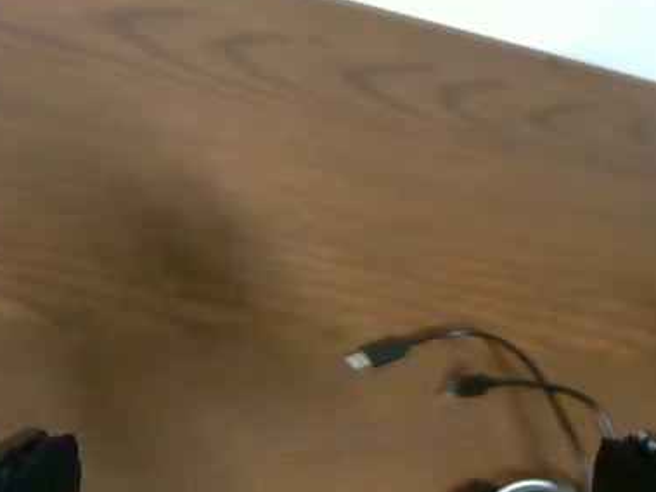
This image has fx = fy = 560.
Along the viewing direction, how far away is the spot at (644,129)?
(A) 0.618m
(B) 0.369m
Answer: A
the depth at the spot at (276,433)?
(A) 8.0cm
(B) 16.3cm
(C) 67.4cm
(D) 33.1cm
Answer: D
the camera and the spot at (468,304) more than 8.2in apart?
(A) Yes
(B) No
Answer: A
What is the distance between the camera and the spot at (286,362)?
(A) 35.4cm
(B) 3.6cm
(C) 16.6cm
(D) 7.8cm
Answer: A
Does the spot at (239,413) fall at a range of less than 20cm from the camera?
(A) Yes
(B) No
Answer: B
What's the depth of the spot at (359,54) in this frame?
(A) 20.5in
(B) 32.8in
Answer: A
